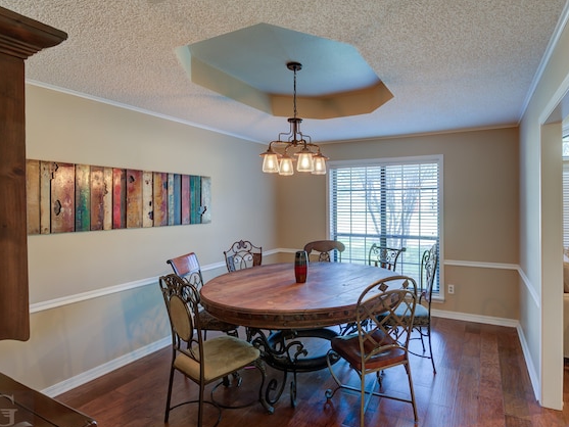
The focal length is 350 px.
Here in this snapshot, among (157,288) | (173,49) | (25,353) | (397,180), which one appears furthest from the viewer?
(397,180)

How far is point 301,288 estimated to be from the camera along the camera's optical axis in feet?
8.92

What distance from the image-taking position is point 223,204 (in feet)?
14.6

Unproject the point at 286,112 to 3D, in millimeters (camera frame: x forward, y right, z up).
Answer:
(3721, 25, 1093)

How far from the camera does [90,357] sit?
306 cm

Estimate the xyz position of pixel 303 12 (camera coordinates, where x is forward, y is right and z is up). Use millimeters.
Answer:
(1674, 97, 990)

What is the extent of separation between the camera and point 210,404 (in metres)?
2.42

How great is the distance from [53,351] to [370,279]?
8.50ft

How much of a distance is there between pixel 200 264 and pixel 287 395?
190 centimetres

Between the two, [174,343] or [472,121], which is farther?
[472,121]

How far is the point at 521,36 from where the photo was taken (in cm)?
187

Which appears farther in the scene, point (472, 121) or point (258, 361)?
point (472, 121)

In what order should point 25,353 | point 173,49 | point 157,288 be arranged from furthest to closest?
point 157,288 > point 25,353 > point 173,49

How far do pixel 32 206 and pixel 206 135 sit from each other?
2.00 m

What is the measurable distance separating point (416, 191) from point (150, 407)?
3.79 meters

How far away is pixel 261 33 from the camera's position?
234 centimetres

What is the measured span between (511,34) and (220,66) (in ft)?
7.07

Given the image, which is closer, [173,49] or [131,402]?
[173,49]

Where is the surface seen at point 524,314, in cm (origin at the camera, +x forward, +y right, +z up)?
(349, 248, -104)

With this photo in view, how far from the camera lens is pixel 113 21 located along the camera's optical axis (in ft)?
5.92

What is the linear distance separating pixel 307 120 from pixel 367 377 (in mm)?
2639

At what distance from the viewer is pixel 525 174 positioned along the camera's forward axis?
3302mm

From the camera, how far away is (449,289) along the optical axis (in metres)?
4.37
